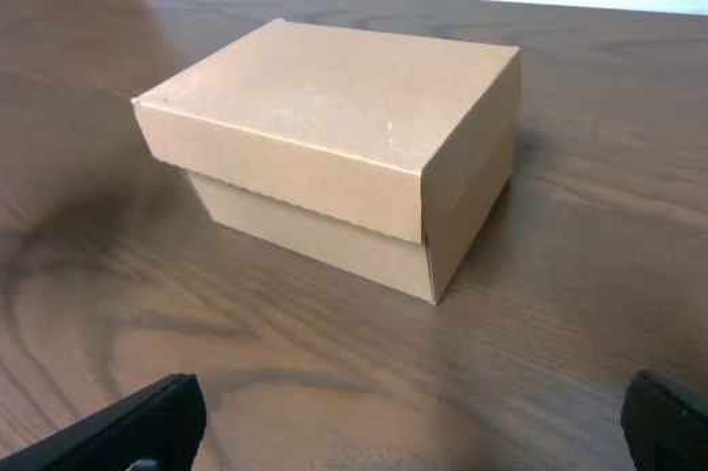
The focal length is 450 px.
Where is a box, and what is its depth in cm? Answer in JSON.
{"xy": [334, 129], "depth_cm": 21.8}
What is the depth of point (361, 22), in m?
0.582
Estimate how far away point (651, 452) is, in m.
0.083
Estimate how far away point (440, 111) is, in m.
0.220
